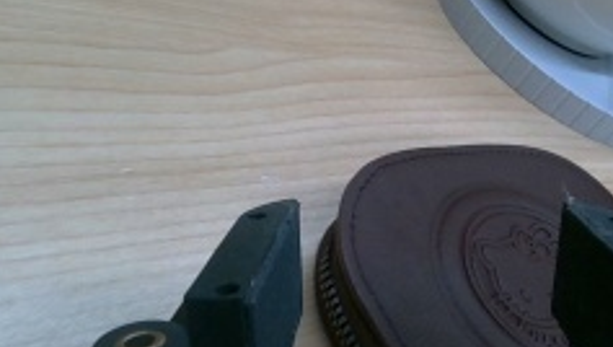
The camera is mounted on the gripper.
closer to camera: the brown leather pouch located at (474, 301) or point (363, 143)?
brown leather pouch located at (474, 301)
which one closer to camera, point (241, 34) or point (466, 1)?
point (241, 34)
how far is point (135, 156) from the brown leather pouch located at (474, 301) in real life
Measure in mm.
94
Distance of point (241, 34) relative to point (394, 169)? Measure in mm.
86
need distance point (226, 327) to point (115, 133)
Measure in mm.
98
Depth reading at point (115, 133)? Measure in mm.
156
